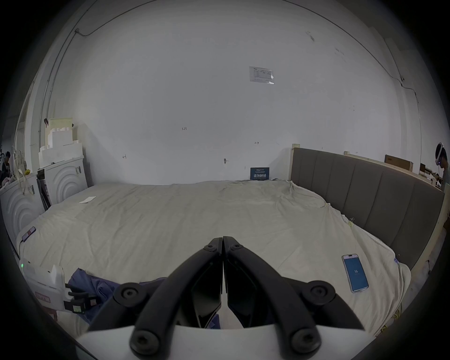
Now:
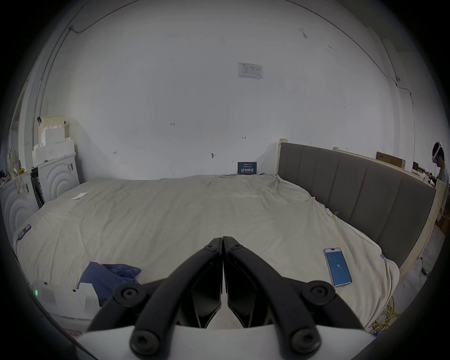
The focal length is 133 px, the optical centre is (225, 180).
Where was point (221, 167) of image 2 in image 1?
[234, 173]
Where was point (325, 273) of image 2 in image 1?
[343, 280]
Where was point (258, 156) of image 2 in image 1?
[270, 161]
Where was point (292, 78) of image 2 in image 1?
[303, 82]
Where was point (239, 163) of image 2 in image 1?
[252, 169]
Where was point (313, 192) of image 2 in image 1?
[328, 198]
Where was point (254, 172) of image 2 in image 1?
[267, 178]
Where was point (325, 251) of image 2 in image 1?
[343, 257]
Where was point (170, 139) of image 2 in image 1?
[181, 144]
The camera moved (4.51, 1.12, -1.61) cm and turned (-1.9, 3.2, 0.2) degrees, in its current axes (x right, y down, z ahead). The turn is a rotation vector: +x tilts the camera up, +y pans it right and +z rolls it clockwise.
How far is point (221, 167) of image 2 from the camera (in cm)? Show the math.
Same point in image 1: (234, 173)
Lens distortion: small
With the camera's turn undone = (234, 173) rotated by (1.9, -3.2, -0.2) degrees = (227, 169)
Parallax in x = 227 − 221 = 6 px, too small to triangulate
Estimated depth ≈ 116.1 cm
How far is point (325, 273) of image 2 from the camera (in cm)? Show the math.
Same point in image 1: (343, 280)
Lens distortion: too large to triangulate
Estimated depth ≈ 24.7 cm
